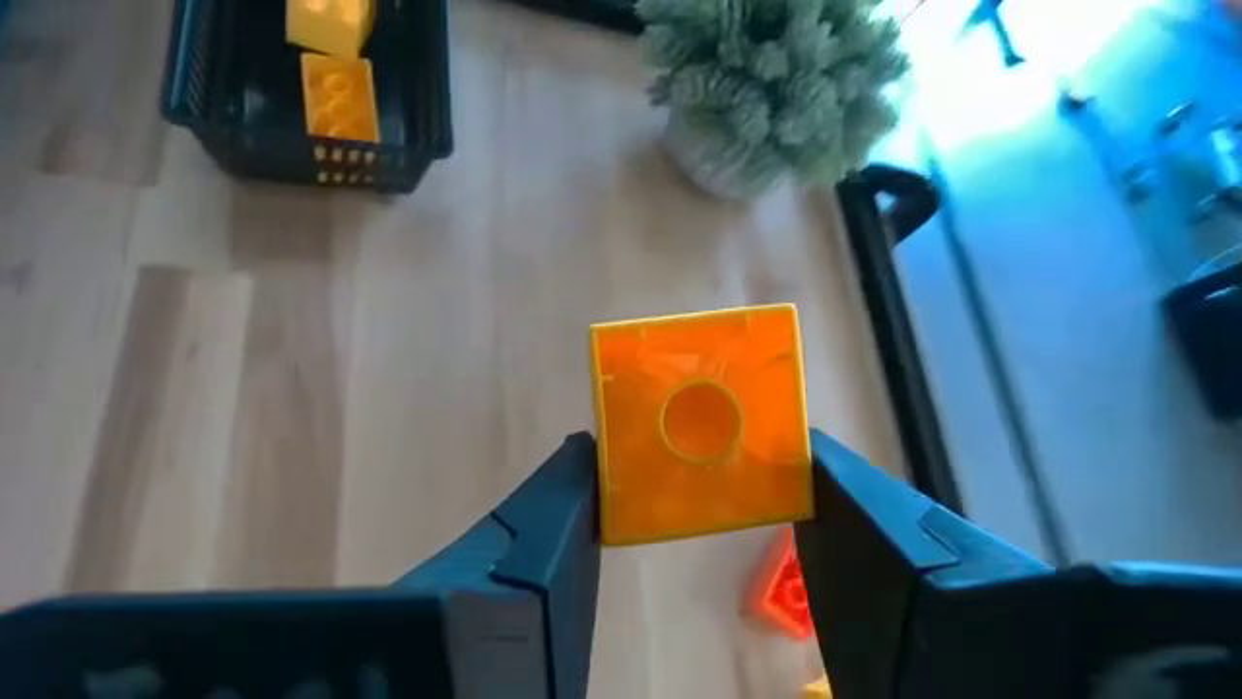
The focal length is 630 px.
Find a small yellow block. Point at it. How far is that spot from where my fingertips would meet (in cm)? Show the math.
Where the fingertips would meet: pixel (693, 456), depth ≈ 10.9 cm
Small yellow block: pixel (699, 422), depth ≈ 9.0 cm
Forward = object depth - fingertip depth = 9.0 - 10.9 = -1.9 cm
Right of the fingertips ≈ -0.1 cm
Down from the fingertips ≈ -0.8 cm
Straight-line distance = √(forward² + right² + down²) = √((-1.9)² + (-0.1)² + (-0.8)²) = 2.1 cm
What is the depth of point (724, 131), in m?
0.33
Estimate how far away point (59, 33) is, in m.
0.30
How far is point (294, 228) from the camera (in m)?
0.30
